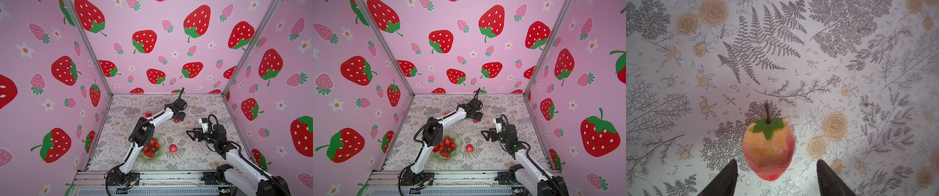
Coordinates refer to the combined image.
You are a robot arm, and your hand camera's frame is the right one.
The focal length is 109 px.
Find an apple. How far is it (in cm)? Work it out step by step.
Position in the image: (768, 149)
Opposite edges: (747, 129), (791, 161)
Size in pixels = √((791 − 747)² + (161 − 129)²) = 54 px
Physical size ≈ 5.8 cm
Distance from the camera = focal length × physical size / size in pixels = 109 × 5.8 / 54 = 11.7 cm
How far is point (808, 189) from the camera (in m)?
0.155
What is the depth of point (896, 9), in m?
0.182
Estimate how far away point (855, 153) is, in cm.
16.3
